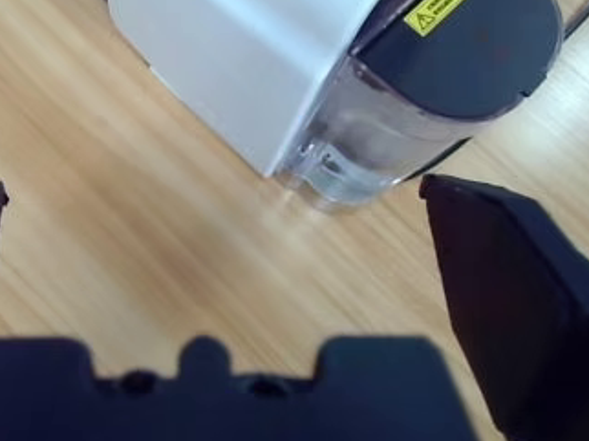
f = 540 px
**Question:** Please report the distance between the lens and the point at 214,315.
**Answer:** 36.6 cm

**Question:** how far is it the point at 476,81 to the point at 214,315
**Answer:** 21.5 cm

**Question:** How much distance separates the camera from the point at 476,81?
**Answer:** 25.6 cm

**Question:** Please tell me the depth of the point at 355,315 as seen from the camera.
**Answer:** 39.0 cm

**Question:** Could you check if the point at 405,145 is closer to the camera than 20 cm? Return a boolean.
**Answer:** false

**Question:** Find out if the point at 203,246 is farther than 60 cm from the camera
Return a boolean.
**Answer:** false

